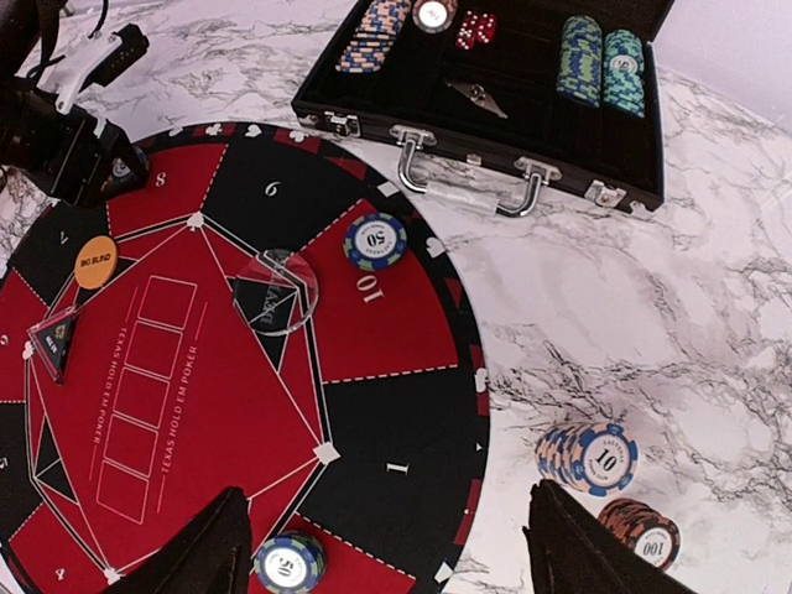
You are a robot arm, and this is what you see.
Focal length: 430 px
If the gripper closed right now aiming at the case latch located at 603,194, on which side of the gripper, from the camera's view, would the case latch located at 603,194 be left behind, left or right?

right

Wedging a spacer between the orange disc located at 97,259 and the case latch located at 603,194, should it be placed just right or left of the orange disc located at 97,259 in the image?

right

